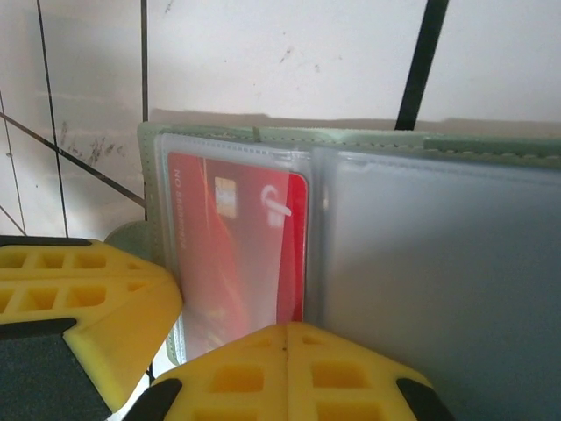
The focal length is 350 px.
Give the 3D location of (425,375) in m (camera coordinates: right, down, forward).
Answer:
(0.032, 0.035, 0.075)

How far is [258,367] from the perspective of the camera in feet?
0.229

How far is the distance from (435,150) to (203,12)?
0.254 ft

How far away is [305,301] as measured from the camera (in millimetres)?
92

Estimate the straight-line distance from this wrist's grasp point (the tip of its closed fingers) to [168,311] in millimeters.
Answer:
50

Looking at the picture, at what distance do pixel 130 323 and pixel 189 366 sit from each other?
4.5 centimetres

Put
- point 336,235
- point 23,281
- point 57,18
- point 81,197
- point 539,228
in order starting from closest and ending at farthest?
point 539,228 → point 336,235 → point 23,281 → point 57,18 → point 81,197

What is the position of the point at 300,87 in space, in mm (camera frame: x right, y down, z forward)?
(5, -31, 84)

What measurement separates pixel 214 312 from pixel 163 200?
1.76 inches

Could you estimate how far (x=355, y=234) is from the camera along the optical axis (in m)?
0.077

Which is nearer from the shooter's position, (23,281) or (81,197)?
(23,281)

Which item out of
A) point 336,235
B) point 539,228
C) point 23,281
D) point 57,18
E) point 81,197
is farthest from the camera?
point 81,197

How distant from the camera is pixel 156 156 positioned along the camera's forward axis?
123 millimetres

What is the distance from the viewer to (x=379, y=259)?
75 mm

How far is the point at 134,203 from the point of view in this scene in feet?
0.504

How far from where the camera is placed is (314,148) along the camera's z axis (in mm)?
80

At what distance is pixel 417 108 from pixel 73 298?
0.107 metres

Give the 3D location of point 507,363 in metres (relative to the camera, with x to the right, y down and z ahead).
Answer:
(0.042, 0.028, 0.064)

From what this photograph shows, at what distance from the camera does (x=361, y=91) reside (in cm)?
7.5

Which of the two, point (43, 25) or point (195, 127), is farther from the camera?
point (43, 25)

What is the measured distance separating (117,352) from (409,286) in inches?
3.31

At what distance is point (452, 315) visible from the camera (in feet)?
0.223

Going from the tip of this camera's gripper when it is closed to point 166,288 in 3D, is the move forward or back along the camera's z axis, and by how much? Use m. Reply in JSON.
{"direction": "forward", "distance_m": 0.026}

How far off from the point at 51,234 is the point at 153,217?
15.9 cm

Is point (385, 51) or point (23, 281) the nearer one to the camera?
point (385, 51)

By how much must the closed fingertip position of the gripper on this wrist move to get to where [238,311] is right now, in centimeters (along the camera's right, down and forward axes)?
(-1.5, -0.3, 1.7)

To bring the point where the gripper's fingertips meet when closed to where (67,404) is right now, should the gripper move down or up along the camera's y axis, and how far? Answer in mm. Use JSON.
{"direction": "down", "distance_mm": 19}
